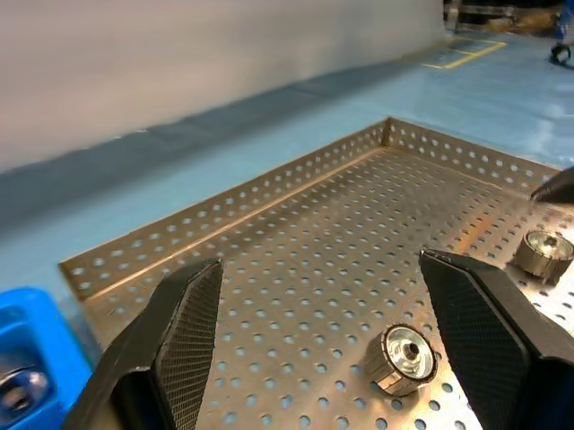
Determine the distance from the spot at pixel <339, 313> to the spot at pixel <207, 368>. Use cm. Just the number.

17.4

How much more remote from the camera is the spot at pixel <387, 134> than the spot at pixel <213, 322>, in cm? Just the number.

37.7

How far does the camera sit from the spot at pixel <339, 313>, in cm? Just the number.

25.0

